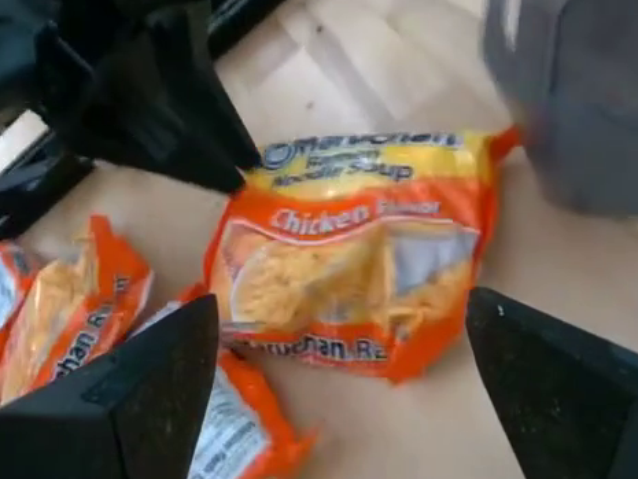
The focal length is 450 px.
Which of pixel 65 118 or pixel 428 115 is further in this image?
pixel 428 115

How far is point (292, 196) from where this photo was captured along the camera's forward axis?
0.632 feet

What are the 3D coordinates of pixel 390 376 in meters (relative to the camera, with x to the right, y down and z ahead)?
(0.026, 0.051, 0.165)

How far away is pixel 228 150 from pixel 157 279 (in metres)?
0.095

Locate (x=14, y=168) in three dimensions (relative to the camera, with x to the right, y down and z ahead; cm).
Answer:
(-26.6, -6.2, 37.4)

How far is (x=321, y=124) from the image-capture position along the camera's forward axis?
0.246 meters

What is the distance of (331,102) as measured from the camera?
249mm

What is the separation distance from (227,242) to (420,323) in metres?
0.091

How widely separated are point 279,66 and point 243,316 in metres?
0.176

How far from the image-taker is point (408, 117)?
0.722 ft

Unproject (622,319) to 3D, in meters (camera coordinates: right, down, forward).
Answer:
(0.099, 0.026, 0.148)

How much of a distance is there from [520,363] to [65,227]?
34.0 cm

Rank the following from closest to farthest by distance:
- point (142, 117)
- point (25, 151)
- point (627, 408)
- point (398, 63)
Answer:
point (627, 408)
point (142, 117)
point (398, 63)
point (25, 151)

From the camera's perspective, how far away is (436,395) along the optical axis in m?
0.164

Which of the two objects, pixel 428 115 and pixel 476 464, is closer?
pixel 476 464

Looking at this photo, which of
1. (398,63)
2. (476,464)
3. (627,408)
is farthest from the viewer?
(398,63)

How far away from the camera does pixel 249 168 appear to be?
22.0cm

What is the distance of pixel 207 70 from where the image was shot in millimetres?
209

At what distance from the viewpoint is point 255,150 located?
219mm

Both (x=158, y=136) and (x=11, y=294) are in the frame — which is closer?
(x=158, y=136)

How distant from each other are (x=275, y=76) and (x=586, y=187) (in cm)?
19.0

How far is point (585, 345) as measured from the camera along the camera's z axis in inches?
3.11

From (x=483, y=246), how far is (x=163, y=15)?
0.558 ft
